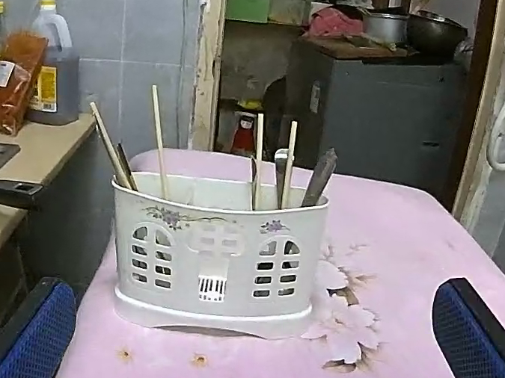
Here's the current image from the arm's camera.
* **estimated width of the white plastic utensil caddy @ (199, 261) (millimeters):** 177
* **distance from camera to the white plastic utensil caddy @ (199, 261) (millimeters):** 372
